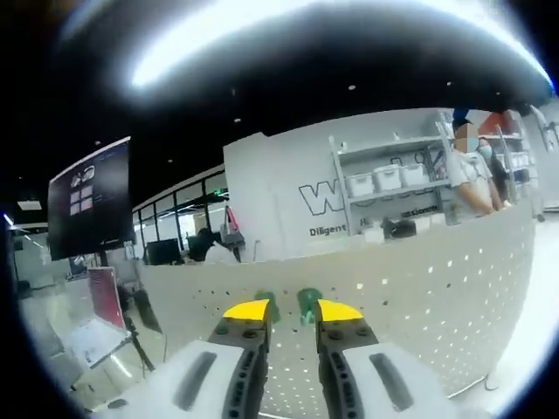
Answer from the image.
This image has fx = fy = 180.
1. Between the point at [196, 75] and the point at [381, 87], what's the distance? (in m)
About 2.37 m, straight-line.
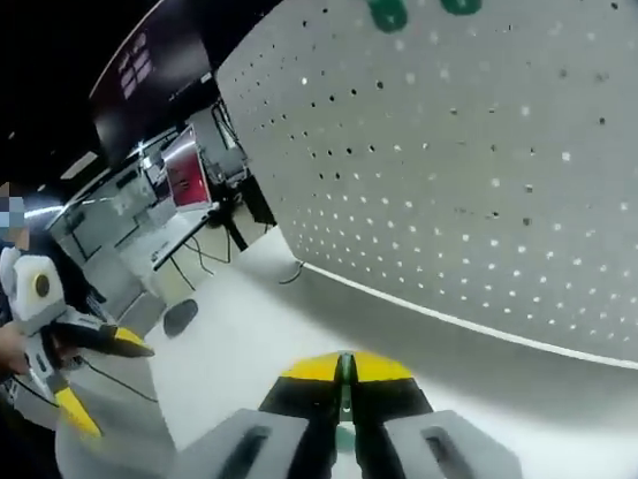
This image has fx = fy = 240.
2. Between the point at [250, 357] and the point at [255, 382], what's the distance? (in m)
About 0.05 m, straight-line.
